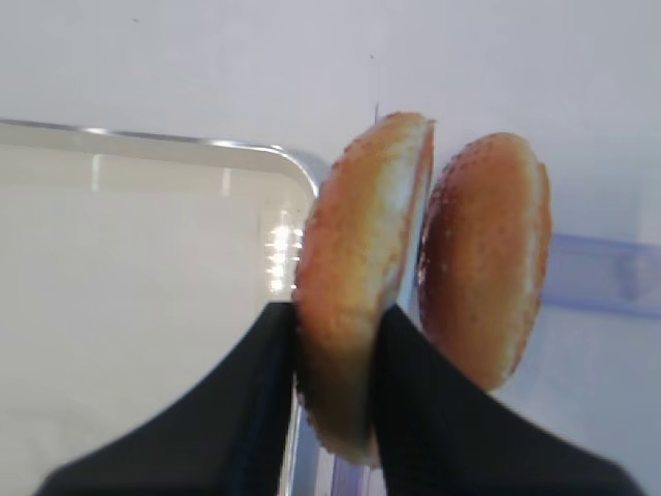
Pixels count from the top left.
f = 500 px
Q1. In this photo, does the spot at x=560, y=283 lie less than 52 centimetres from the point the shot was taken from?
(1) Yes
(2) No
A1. 1

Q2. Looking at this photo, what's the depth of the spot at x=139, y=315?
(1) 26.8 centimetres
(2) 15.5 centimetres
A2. 1

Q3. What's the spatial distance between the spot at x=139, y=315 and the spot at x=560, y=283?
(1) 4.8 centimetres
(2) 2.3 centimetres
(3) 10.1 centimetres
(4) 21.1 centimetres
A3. 4

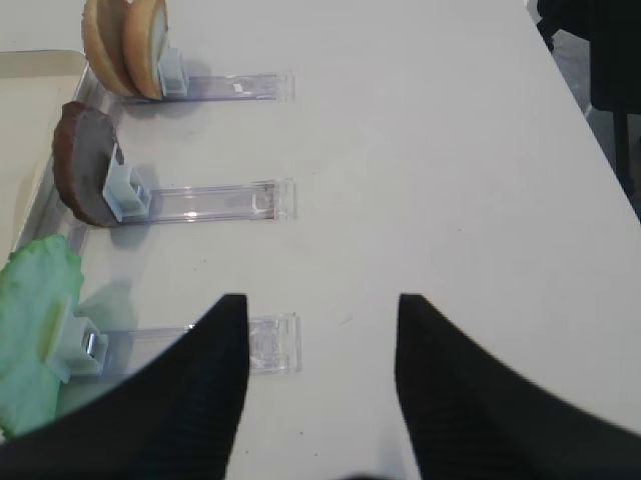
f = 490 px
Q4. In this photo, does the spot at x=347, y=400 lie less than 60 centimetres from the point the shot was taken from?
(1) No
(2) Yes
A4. 2

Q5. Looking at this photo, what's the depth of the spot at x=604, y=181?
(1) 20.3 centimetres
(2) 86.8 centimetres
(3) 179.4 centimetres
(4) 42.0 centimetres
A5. 4

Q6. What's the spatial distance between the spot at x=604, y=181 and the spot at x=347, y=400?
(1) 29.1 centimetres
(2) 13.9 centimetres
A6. 1

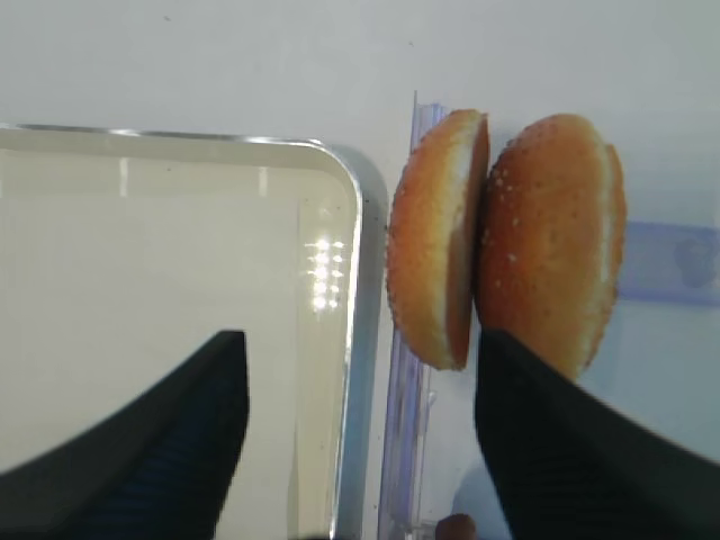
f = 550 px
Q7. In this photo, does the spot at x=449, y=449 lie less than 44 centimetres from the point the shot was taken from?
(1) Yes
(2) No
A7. 1

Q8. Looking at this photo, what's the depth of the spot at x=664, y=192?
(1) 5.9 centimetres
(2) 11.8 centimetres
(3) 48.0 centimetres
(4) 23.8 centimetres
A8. 4

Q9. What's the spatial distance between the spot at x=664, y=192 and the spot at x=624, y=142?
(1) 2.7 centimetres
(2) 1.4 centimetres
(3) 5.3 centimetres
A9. 1

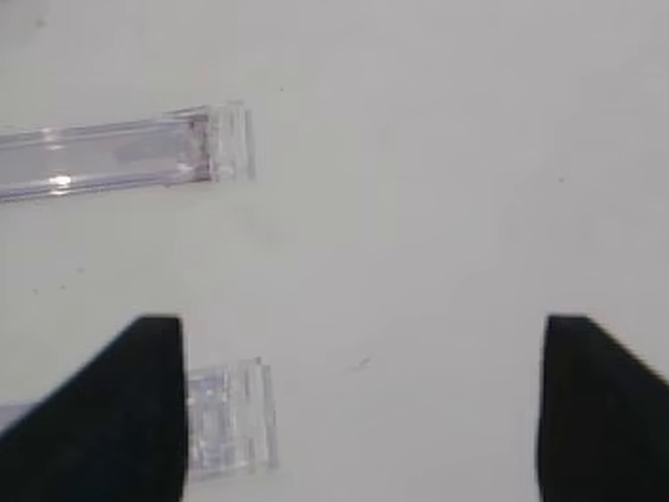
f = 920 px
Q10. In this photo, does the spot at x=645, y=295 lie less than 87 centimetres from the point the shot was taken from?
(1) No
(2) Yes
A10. 2

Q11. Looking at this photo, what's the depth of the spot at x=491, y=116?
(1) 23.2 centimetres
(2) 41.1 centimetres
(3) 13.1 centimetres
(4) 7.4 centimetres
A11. 2

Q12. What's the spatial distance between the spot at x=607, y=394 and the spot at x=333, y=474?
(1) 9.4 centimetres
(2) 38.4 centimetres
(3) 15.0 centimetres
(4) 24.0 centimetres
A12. 4

